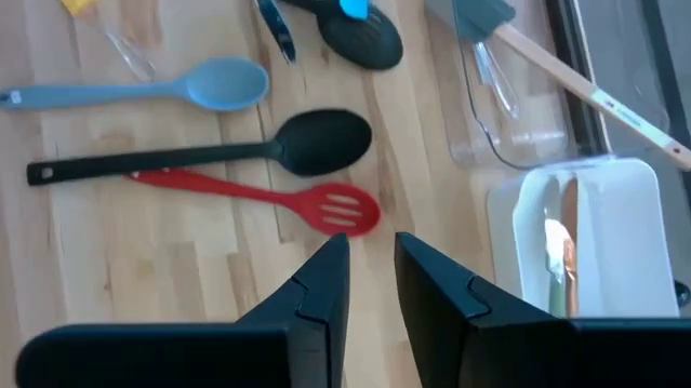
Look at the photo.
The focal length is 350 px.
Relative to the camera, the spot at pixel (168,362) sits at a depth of 0.03 m.
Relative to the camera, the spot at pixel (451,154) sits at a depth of 0.40 m.
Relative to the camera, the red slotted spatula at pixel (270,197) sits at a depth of 0.36 m.
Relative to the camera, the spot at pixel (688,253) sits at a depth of 0.43 m.
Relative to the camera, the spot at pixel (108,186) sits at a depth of 0.36 m.
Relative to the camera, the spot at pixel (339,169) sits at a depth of 0.36 m.
